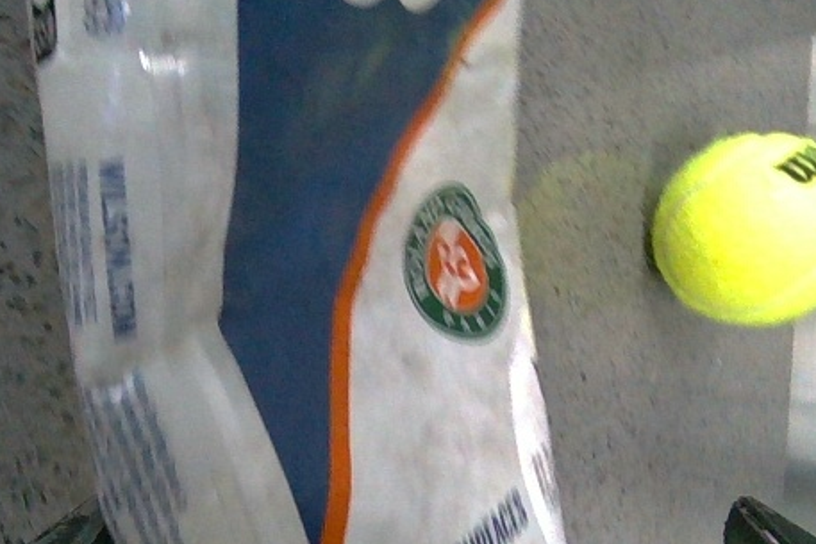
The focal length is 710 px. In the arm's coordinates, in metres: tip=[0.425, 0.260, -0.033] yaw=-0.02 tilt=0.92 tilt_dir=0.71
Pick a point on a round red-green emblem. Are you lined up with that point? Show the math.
Round red-green emblem: pixel (454, 263)
Going straight down, the gripper lands at: (411, 513)
Error right in the image ~ 0.016 m
Error up in the image ~ 0.037 m
Image right, in the arm's axes = (cos(yaw), sin(yaw)) = (cos(-0.02), sin(-0.02)) = (1.000, -0.020)
Image up, in the arm's axes = (-sin(yaw), cos(yaw)) = (0.020, 1.000)
Move = error right * image right + error up * image up = 0.016 * (1.000, -0.020) + 0.037 * (0.020, 1.000) = (0.017, 0.037) m
Target = tip + move = (0.425, 0.260) + (0.017, 0.037) = (0.442, 0.297) m
Length of the move = sqrt(0.017**2 + 0.037**2) = 0.041 m
Lined up (within 0.02 m)? 0.041 >= 0.02, so no
